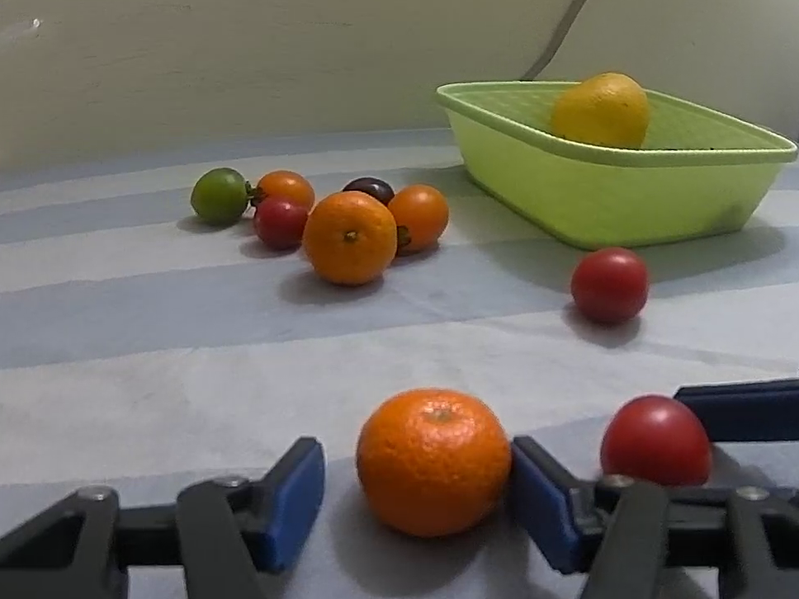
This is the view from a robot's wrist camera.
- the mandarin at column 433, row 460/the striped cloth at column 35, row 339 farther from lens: striped cloth
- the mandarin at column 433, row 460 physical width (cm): 3.7
